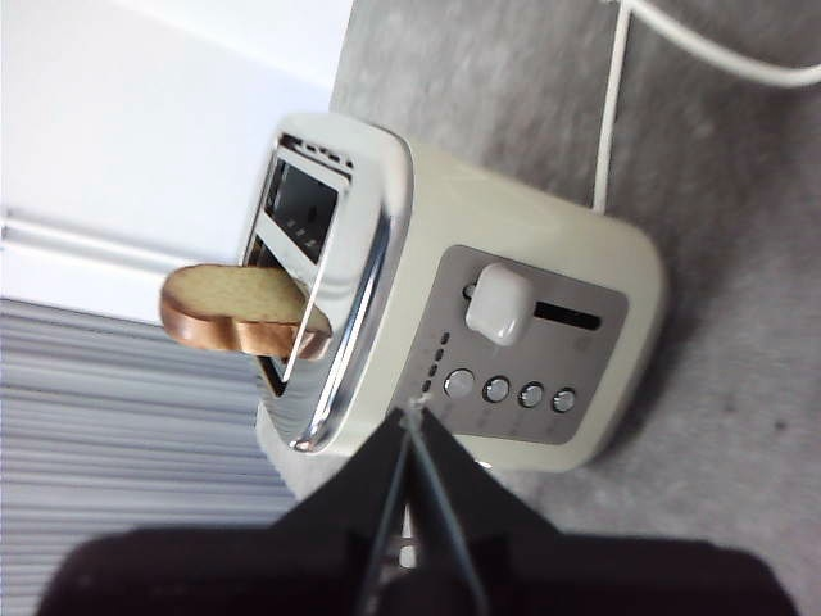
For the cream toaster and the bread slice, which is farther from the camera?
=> The bread slice.
